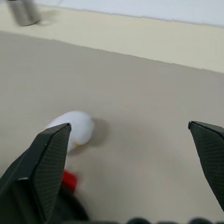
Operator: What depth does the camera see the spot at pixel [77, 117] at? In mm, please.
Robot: 240 millimeters
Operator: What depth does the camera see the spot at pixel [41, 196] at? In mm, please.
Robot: 65 millimeters
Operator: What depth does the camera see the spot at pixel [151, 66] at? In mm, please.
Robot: 356 millimeters
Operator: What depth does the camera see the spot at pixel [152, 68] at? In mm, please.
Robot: 352 millimeters
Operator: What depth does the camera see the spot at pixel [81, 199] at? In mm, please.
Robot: 208 millimeters
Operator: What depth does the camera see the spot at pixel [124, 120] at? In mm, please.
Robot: 275 millimeters
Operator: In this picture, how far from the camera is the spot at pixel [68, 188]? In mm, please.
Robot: 211 millimeters
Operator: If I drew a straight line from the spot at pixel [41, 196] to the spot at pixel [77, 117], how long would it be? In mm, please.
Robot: 178 millimeters
